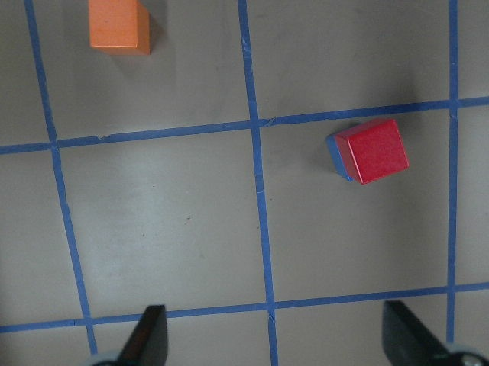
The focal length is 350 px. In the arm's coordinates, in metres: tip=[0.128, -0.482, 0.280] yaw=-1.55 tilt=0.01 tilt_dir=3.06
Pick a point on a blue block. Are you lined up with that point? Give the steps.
Blue block: at (330, 140)
Going straight down, the gripper lands at: (257, 202)
Gap right in the picture ≈ 0.084 m
Gap up in the picture ≈ 0.076 m
Picture right, in the arm's axes = (cos(yaw), sin(yaw)) = (cos(-1.55), sin(-1.55)) = (0.021, -1.000)
Picture up, in the arm's axes = (-sin(yaw), cos(yaw)) = (1.000, 0.021)
Move = gap right × picture right + gap up × picture up = 0.084 × (0.021, -1.000) + 0.076 × (1.000, 0.021) = (0.078, -0.082) m
Goal = tip + move = (0.128, -0.482) + (0.078, -0.082) = (0.206, -0.564) m
Distance to move = √(0.078² + (-0.082)²) = 0.113 m
Lined up (within 0.02 m)? 0.113 ≥ 0.02, so no
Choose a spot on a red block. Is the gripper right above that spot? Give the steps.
Red block: at (370, 148)
Going straight down, the gripper lands at: (257, 202)
Gap right in the picture ≈ 0.107 m
Gap up in the picture ≈ 0.069 m
Picture right, in the arm's axes = (cos(yaw), sin(yaw)) = (cos(-1.55), sin(-1.55)) = (0.021, -1.000)
Picture up, in the arm's axes = (-sin(yaw), cos(yaw)) = (1.000, 0.021)
Move = gap right × picture right + gap up × picture up = 0.107 × (0.021, -1.000) + 0.069 × (1.000, 0.021) = (0.071, -0.106) m
Goal = tip + move = (0.128, -0.482) + (0.071, -0.106) = (0.199, -0.588) m
Distance to move = √(0.071² + (-0.106)²) = 0.128 m
Lined up (within 0.02 m)? 0.128 ≥ 0.02, so no
